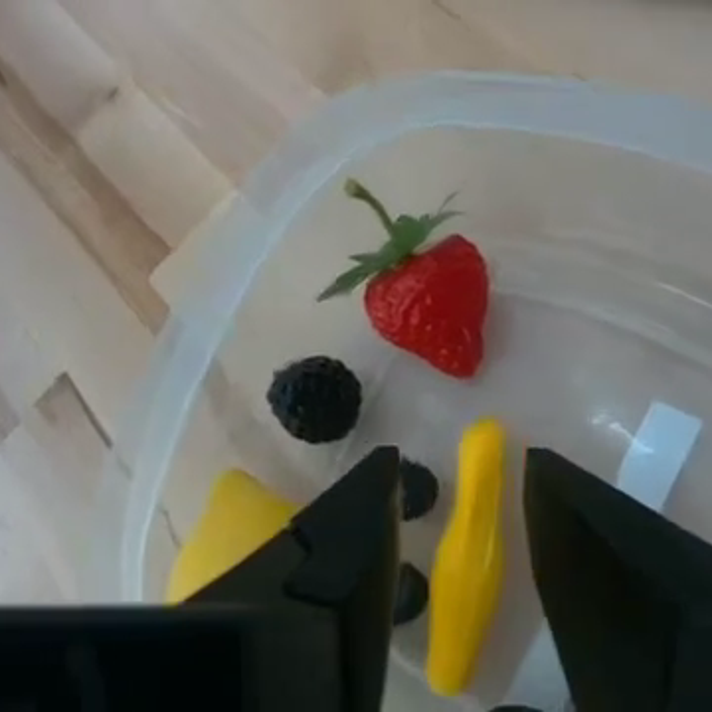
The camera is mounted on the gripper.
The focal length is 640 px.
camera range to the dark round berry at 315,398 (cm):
15.3
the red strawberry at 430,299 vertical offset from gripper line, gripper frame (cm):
up 1.9
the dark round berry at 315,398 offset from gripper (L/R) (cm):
left 3.2
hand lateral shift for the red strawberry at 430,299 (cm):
left 0.5
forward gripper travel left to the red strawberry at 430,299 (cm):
4.3
